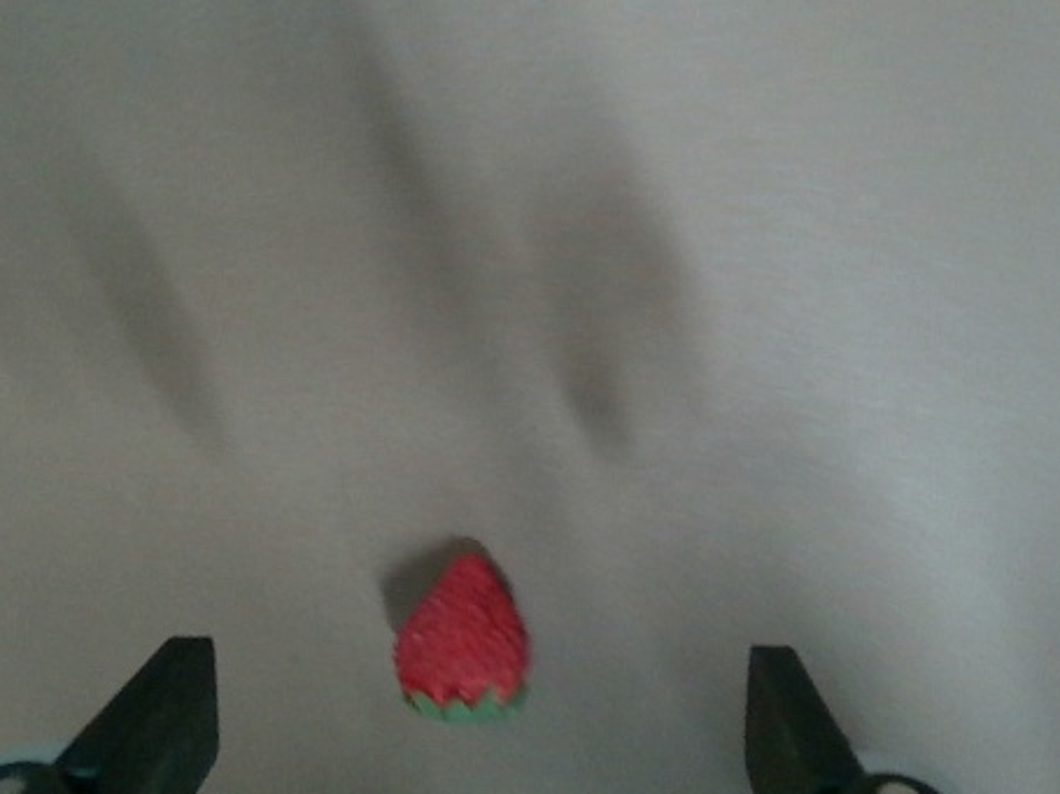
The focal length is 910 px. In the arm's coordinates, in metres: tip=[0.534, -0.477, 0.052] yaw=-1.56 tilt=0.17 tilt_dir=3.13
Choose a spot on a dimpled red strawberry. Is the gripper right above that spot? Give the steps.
Dimpled red strawberry: pixel (464, 646)
Going straight down, the gripper lands at: (496, 570)
Offset right in the image ≈ -0.007 m
Offset up in the image ≈ -0.010 m
Image right, in the arm's axes = (cos(yaw), sin(yaw)) = (cos(-1.56), sin(-1.56)) = (0.011, -1.000)
Image up, in the arm's axes = (-sin(yaw), cos(yaw)) = (1.000, 0.011)
Move = offset right × image right + offset up × image up = -0.007 × (0.011, -1.000) + (-0.010) × (1.000, 0.011) = (-0.010, 0.007) m
Goal = tip + move = (0.534, -0.477) + (-0.010, 0.007) = (0.524, -0.470) m
Length of the move = √((-0.010)² + 0.007²) = 0.012 m
Lined up (within 0.02 m)? 0.012 < 0.02, so yes
